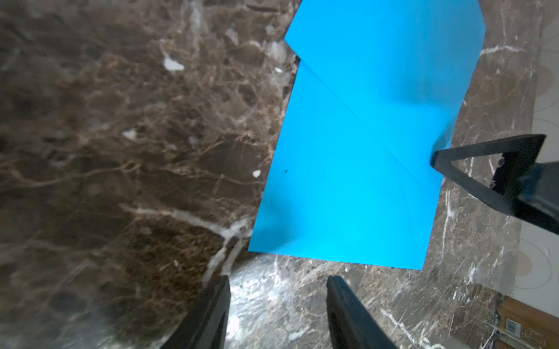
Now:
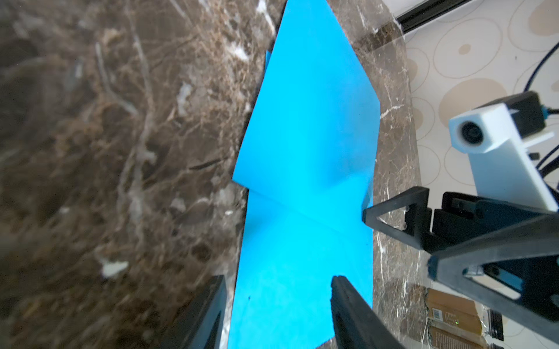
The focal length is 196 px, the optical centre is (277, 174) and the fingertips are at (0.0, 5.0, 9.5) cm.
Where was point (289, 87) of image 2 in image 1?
out of view
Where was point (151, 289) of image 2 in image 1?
[200, 102]
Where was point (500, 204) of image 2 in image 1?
out of view
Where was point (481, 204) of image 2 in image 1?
out of view
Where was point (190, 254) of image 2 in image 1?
[237, 91]
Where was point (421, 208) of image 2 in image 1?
[524, 161]
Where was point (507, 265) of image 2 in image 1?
out of view
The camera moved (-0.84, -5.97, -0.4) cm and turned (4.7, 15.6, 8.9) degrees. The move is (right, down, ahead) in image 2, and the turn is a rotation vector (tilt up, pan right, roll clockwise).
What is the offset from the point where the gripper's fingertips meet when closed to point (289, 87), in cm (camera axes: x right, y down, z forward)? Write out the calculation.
In image 1: out of view, so can't triangulate
Estimated depth ~ 14.8 cm
Right of the camera ~ 0.9 cm
Down from the camera ~ -6.2 cm
Offset = (right, down, depth) - fingertips = (0.9, -6.2, 14.8) - (0.0, 5.0, 9.5) = (0.9, -11.2, 5.3) cm
Between the fingers? no
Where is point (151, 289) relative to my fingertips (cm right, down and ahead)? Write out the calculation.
In image 1: (200, 102)
Lens distortion: small
Corrected for the turn = (200, 102) rotated by (-4.7, -15.6, -8.9) degrees = (121, 128)
Disparity in y = 128 - 289 = -161 px
Pixels from centre = 128 - 174 = -46 px
Depth = (focal length * move down - pixels from centre * move ahead) / disparity = (196 * (-5.97) - (-46) * (-0.4)) / (-161) = (-1170.12 - 18.4) / (-161) = -1188.52 / (-161) = 7.4 cm
Right of the camera ~ -4.7 cm
Down from the camera ~ 4.1 cm
Offset = (right, down, depth) - fingertips = (-4.7, 4.1, 7.4) - (0.0, 5.0, 9.5) = (-4.7, -0.9, -2.1) cm
Between the fingers? no
